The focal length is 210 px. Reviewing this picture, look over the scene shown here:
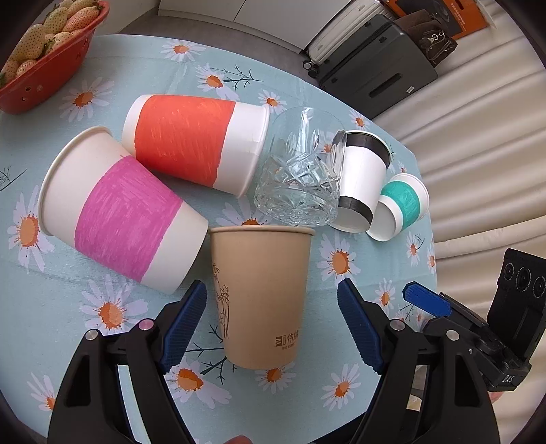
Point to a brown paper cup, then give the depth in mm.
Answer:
[260,299], 108 mm

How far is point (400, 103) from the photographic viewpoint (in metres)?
0.859

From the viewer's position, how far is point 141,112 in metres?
0.098

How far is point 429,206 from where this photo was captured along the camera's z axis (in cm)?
76.9

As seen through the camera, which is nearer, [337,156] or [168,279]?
[168,279]

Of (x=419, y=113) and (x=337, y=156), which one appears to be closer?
(x=337, y=156)

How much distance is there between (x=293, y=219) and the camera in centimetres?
18.3

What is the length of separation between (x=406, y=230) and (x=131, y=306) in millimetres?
398

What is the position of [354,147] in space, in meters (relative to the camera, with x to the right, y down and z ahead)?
(0.081, -0.083, 0.192)

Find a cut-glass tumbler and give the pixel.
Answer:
(300, 178)

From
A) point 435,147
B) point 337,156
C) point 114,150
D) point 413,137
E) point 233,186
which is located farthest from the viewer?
point 413,137

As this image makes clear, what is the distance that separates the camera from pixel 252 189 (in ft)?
0.612

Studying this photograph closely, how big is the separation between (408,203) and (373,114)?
3.583 ft

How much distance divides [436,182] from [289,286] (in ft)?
3.270

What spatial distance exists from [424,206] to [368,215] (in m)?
0.131

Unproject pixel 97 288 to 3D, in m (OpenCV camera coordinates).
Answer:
(-0.127, 0.043, 0.107)

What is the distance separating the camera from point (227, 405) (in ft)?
0.427

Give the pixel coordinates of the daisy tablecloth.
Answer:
(51,307)

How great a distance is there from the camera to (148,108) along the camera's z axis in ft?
0.326

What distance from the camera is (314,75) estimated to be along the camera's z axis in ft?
3.304
